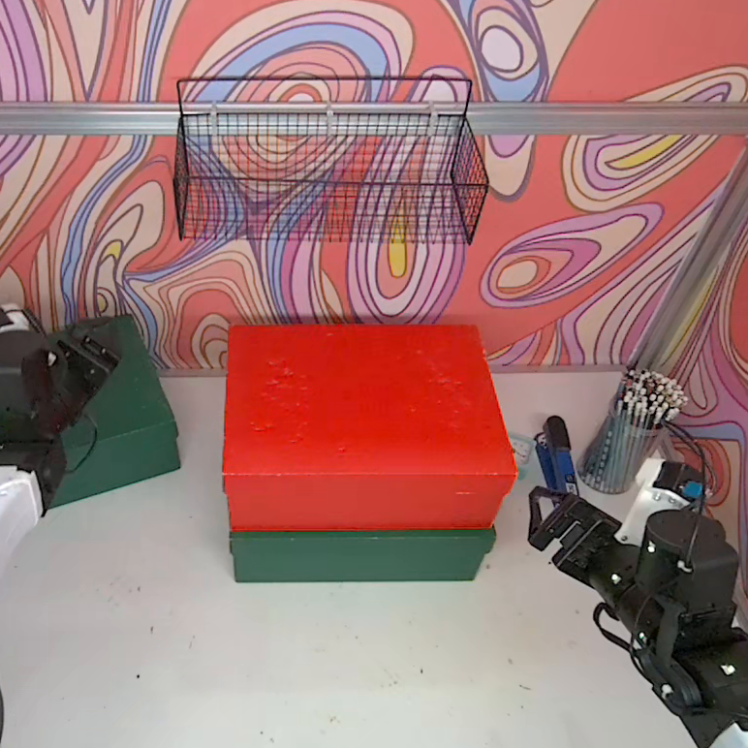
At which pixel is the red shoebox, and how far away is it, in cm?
(323, 429), 86.9 cm
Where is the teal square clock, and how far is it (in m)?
(525, 459), 1.079 m
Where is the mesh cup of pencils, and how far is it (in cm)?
(623, 451), 100.4 cm
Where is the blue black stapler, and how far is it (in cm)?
(553, 450), 107.6 cm
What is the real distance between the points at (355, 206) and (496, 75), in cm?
24.5
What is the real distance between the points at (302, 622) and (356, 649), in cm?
7.7
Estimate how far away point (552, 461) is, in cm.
107.1
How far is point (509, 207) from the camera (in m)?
1.03
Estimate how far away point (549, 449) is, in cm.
107.9
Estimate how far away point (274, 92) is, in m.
0.92
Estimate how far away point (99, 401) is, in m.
0.83
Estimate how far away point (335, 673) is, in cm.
89.5
